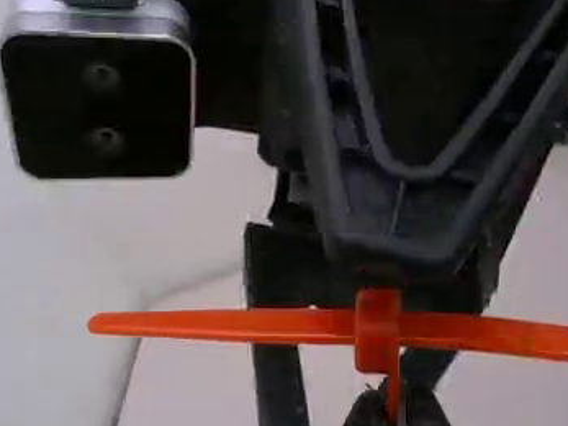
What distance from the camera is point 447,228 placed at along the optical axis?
74 millimetres

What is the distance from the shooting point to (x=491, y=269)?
0.522ft

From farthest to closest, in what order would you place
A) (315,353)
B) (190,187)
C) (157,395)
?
(190,187) → (157,395) → (315,353)

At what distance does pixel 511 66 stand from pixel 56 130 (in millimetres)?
110

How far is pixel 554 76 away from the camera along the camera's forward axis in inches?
3.65

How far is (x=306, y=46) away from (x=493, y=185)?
0.112 feet

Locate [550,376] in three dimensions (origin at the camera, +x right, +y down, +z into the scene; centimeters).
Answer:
(24.5, 15.1, 56.4)

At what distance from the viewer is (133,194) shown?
95.7 centimetres

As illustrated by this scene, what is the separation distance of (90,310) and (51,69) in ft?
2.517

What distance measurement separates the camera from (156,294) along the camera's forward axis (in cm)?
102.5

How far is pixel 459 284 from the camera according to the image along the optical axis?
0.153 m

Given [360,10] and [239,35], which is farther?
[239,35]

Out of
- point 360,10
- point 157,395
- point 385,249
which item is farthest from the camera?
point 157,395

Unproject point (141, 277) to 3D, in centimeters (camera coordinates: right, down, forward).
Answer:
(-20.9, 9.6, 101.3)

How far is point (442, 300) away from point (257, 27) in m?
0.083

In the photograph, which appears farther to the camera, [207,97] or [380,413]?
[207,97]

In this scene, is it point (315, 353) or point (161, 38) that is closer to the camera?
point (161, 38)

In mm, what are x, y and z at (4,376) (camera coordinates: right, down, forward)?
(-266, 157, 675)

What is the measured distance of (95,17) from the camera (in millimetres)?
149

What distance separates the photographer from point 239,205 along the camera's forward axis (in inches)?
38.26

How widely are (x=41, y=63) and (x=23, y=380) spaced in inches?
24.46

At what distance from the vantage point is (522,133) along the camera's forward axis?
0.088 meters

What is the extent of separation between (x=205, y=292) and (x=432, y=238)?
0.931 m
